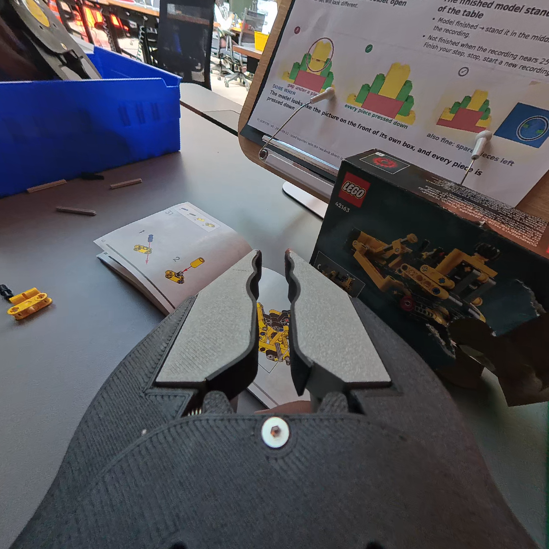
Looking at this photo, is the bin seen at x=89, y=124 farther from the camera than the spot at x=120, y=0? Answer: no
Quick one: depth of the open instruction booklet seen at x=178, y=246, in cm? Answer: 20.8 centimeters
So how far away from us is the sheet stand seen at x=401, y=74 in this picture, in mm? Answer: 210 millimeters
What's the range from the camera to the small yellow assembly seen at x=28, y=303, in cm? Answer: 17.4 centimeters
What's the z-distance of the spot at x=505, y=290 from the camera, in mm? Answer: 126 millimeters
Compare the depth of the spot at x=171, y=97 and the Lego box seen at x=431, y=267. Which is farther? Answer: the spot at x=171, y=97
